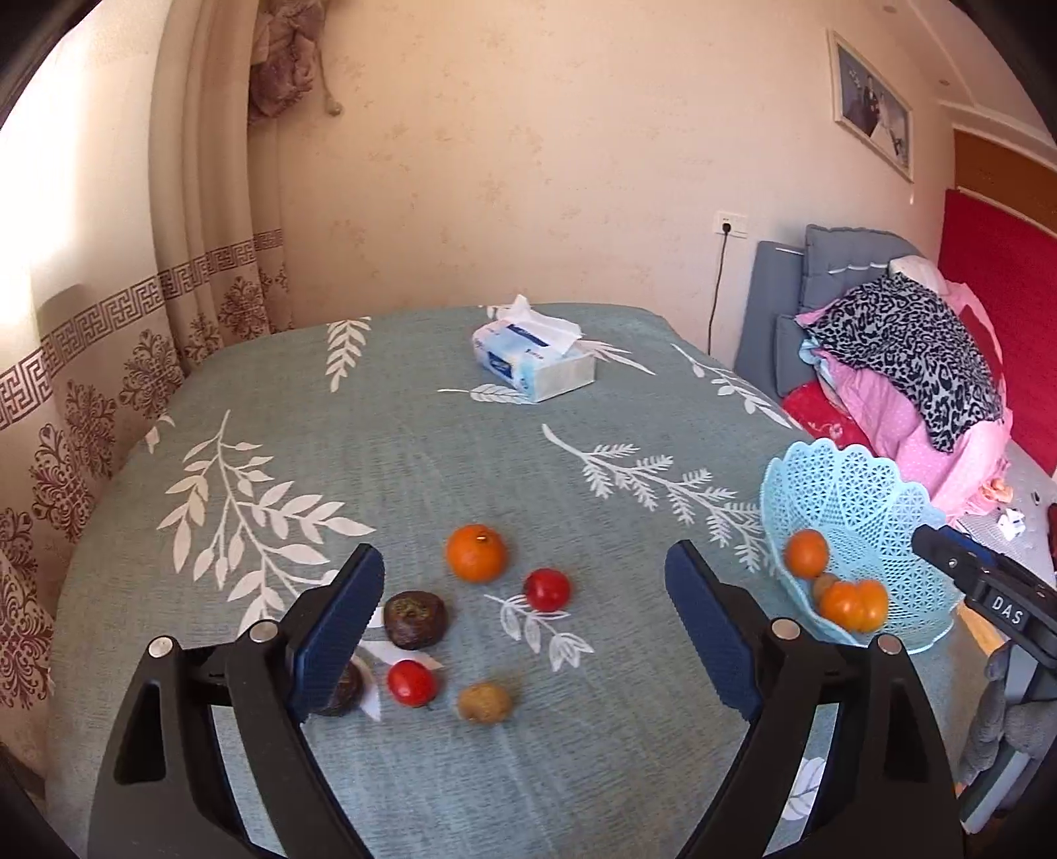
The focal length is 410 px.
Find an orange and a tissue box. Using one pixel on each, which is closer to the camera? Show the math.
Orange: at (475, 553), depth ≈ 24.8 cm
Tissue box: at (519, 356), depth ≈ 43.6 cm
Compare the depths: 24.8 < 43.6
Closer: orange
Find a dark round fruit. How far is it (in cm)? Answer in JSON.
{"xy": [413, 616], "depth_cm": 21.5}
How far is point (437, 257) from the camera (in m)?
1.097
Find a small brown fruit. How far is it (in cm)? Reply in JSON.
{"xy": [482, 702], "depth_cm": 17.4}
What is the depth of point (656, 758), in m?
0.159
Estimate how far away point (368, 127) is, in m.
0.822
